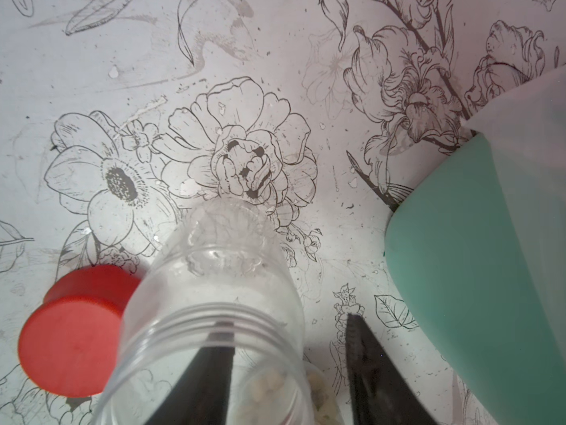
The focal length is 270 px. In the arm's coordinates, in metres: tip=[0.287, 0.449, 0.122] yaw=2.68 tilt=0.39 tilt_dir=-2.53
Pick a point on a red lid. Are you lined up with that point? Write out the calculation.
Red lid: at (68, 337)
Spot straight below the gripper: (263, 233)
Gap right in the picture ≈ -0.118 m
Gap up in the picture ≈ -0.045 m
Picture right, in the arm's axes = (cos(yaw), sin(yaw)) = (cos(2.68), sin(2.68)) = (-0.895, 0.445)
Picture up, in the arm's axes = (-sin(yaw), cos(yaw)) = (-0.445, -0.895)
Move = gap right · picture right + gap up · picture up = -0.118 · (-0.895, 0.445) + (-0.045) · (-0.445, -0.895) = (0.126, -0.012) m
Target = tip + move = (0.287, 0.449) + (0.126, -0.012) = (0.413, 0.437) m
Length of the move = √(0.126² + (-0.012)²) = 0.127 m
Lined up (within 0.02 m)? 0.127 ≥ 0.02, so no
